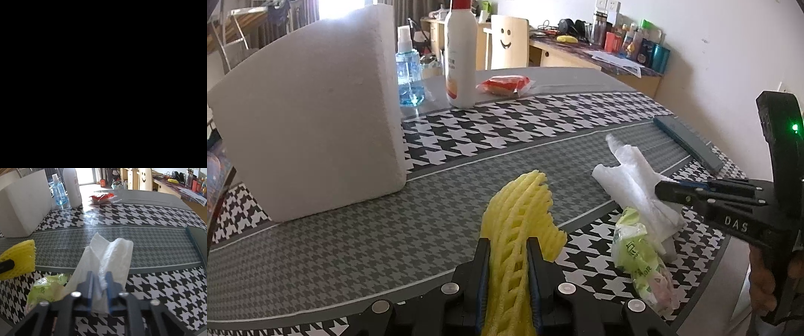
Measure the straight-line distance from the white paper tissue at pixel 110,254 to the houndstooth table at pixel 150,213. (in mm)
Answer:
Approximately 211 mm
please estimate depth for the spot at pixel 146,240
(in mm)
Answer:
Approximately 197 mm
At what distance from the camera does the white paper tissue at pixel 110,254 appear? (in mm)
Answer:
Approximately 134 mm
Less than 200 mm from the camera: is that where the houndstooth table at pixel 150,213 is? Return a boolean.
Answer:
False
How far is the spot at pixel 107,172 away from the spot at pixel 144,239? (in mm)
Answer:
Approximately 3201 mm
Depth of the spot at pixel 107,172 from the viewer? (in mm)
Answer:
Approximately 2419 mm
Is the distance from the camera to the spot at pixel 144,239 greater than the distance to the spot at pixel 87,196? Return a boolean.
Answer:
False
